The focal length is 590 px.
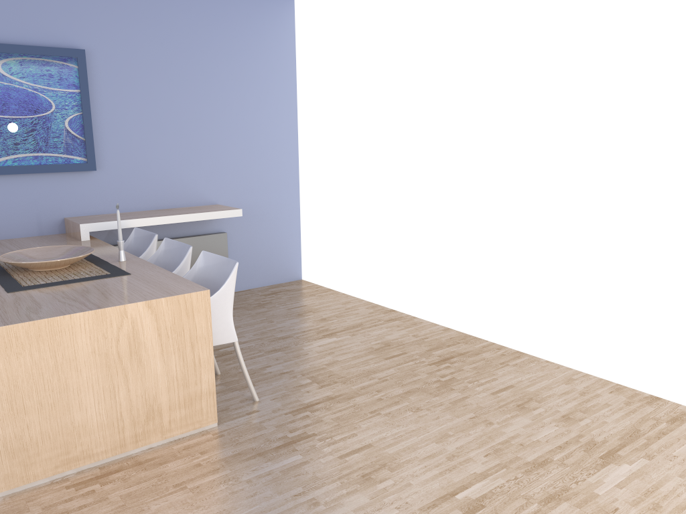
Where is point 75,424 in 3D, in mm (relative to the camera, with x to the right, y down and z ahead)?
(-1165, 730, 2585)

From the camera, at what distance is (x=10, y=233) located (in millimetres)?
4398

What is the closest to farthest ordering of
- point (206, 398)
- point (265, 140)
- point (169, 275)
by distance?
point (206, 398) < point (169, 275) < point (265, 140)

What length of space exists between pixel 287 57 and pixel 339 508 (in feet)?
14.3

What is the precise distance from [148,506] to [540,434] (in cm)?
183

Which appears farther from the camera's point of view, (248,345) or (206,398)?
(248,345)

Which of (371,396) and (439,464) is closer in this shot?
(439,464)

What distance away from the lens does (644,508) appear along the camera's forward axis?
91.2 inches

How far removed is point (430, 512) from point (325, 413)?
957 mm

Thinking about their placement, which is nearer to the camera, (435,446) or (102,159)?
(435,446)

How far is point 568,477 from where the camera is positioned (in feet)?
8.31

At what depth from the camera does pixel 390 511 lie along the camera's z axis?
232cm

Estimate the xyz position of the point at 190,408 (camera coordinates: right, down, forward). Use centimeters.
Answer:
(-75, 74, 291)

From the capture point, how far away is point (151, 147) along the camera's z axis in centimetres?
493

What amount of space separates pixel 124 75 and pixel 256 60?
1212 millimetres

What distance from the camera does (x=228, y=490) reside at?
2474 mm

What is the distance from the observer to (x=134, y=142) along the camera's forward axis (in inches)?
191

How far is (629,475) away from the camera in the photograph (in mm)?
2544

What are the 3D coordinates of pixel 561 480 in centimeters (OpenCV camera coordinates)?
(93, 95, 251)

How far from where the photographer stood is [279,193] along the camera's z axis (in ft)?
18.9

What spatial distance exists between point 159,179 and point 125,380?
268 centimetres

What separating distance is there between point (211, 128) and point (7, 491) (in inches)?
137

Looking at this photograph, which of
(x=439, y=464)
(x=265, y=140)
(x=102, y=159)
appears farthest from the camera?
(x=265, y=140)
